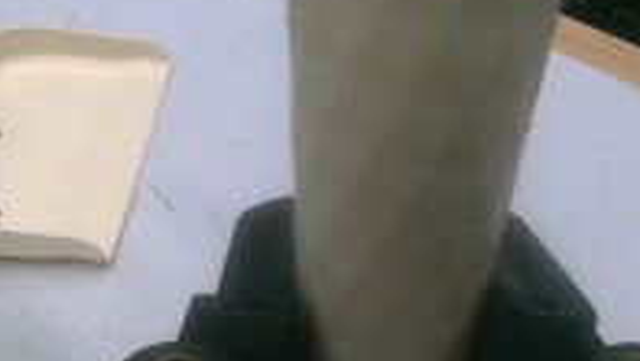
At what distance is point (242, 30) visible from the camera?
46.9 cm

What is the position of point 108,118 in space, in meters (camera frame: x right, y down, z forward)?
(-0.111, -0.032, 0.374)

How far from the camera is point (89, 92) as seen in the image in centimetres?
39.3

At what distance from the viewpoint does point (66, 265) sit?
0.288 m

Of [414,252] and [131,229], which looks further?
[131,229]

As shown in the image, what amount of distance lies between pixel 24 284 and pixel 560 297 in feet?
0.811

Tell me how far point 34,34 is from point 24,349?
21.4cm

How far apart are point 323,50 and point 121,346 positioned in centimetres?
21.8

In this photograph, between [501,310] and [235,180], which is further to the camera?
[235,180]

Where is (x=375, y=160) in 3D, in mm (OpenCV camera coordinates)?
(5, -2, 68)

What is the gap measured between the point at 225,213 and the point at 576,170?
0.183 m

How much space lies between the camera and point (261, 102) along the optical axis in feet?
1.316

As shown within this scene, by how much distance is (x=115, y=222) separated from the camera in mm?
310

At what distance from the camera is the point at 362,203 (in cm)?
7.2

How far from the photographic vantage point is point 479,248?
7.7cm

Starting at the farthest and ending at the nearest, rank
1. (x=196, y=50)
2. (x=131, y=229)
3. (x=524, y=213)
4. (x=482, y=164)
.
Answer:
1. (x=196, y=50)
2. (x=524, y=213)
3. (x=131, y=229)
4. (x=482, y=164)

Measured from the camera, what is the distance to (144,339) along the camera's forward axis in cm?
26.0

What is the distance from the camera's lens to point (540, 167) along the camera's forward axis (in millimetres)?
369

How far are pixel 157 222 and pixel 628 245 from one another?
21.4 cm

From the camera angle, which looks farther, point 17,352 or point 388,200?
point 17,352

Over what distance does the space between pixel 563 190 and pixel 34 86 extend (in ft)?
0.943

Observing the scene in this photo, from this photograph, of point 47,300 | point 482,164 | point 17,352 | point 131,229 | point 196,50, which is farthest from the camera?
point 196,50

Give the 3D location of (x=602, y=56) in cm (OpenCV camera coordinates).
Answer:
(20.2, -8.7, 51.3)
